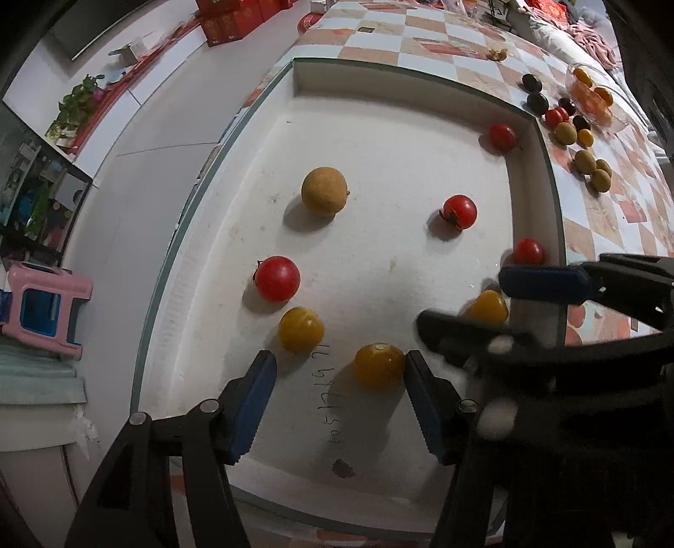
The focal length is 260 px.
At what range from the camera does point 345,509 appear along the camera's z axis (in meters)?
0.105

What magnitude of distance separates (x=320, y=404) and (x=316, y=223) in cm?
10.2

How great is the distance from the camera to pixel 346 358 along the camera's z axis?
0.428 ft

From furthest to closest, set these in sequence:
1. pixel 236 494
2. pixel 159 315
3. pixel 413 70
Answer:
pixel 413 70
pixel 159 315
pixel 236 494

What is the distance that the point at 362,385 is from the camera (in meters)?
0.116

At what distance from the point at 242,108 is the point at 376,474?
30.1 cm

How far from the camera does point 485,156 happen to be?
0.525 feet

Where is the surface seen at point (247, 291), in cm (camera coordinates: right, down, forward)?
(-5.3, 0.2, 14.3)

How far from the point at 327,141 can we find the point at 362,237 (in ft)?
0.271

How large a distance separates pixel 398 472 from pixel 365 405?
0.152 ft

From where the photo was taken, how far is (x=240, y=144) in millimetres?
144

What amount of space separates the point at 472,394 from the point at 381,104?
0.222 metres

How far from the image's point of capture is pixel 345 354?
13.1 centimetres

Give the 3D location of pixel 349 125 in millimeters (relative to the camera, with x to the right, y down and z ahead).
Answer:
(7, -123, 170)

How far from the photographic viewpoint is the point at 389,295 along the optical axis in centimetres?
13.7

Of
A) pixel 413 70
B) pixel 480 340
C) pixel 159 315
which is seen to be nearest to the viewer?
pixel 480 340

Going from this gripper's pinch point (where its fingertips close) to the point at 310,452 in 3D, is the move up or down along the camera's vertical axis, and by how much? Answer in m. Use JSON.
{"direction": "down", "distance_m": 0.054}

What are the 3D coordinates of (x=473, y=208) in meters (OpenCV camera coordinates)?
(0.077, -0.045, 0.130)

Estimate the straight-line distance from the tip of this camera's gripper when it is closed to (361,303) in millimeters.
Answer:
30

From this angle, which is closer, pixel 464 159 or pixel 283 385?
pixel 283 385

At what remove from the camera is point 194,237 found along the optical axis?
0.433ft

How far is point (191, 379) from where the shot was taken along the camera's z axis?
0.437 feet

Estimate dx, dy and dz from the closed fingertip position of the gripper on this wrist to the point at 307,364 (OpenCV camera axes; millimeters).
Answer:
(-17, 5, 0)

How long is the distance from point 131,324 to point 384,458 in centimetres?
20.5

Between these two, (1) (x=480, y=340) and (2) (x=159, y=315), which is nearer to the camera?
(1) (x=480, y=340)

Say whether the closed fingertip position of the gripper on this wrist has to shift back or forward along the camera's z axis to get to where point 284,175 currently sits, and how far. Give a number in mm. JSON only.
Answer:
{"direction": "forward", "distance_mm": 30}

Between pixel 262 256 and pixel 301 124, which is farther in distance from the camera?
pixel 301 124
